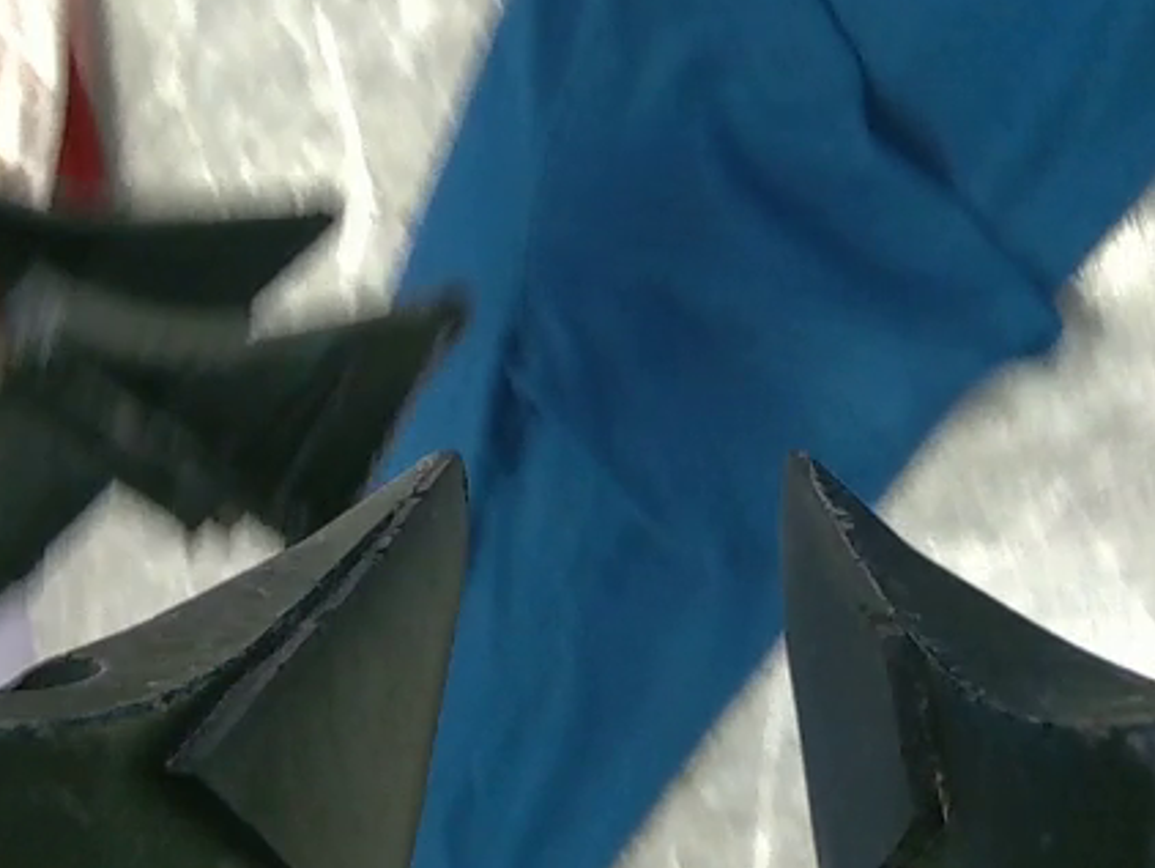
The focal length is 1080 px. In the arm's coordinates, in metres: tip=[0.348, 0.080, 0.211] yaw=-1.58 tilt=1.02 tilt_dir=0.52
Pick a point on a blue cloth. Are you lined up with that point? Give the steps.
Blue cloth: pixel (844, 56)
Where the gripper would land if lowered straight down: (1099, 384)
Gap right in the picture: about -0.077 m
Gap up in the picture: about 0.100 m
Picture right, in the arm's axes = (cos(yaw), sin(yaw)) = (cos(-1.58), sin(-1.58)) = (-0.009, -1.000)
Picture up, in the arm's axes = (-sin(yaw), cos(yaw)) = (1.000, -0.009)
Move = gap right * picture right + gap up * picture up = -0.077 * (-0.009, -1.000) + 0.100 * (1.000, -0.009) = (0.101, 0.076) m
Goal = tip + move = (0.348, 0.080) + (0.101, 0.076) = (0.449, 0.156) m
Distance to move = sqrt(0.101^2 + 0.076^2) = 0.126 m
Lined up (within 0.02 m)? 0.126 >= 0.02, so no
